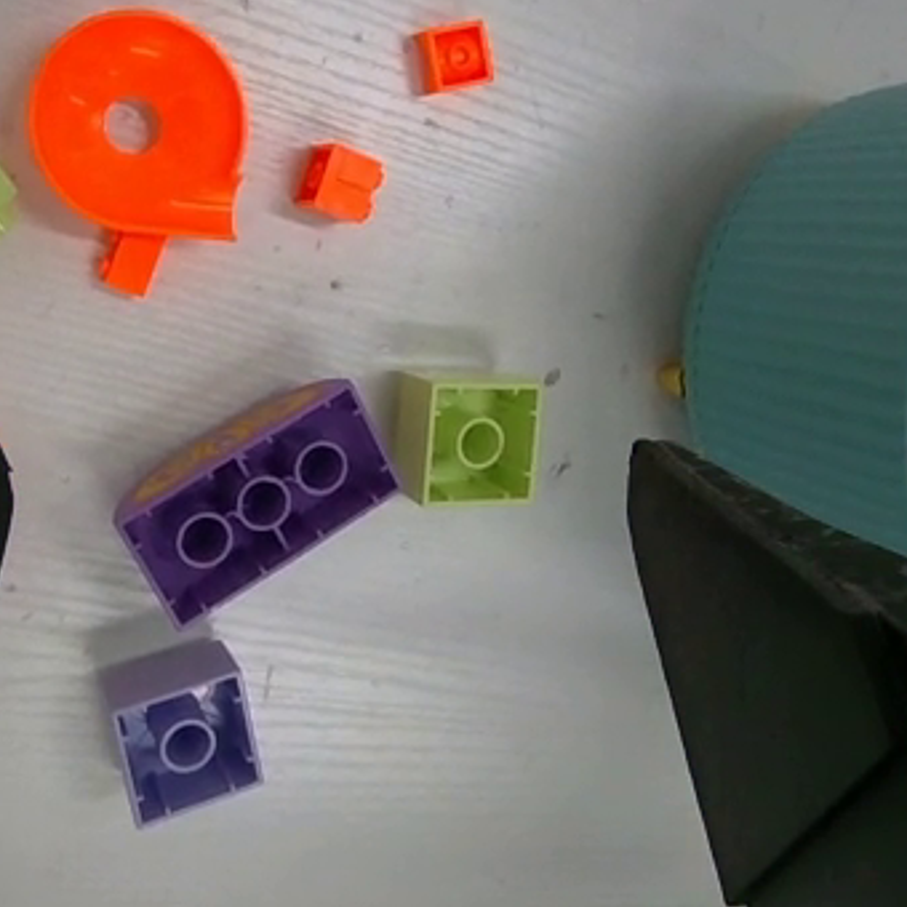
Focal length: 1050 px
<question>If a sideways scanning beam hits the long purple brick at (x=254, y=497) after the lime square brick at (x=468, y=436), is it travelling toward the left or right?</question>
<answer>Left.</answer>
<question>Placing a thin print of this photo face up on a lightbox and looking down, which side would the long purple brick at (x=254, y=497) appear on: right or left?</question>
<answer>Left.</answer>
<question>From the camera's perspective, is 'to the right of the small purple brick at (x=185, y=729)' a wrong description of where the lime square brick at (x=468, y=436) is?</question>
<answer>No.</answer>
